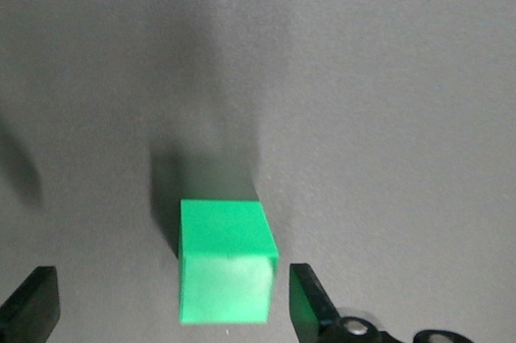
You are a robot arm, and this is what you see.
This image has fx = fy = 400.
the green cube aperture needed (cm)	3.5
the green cube z-depth (cm)	14.1
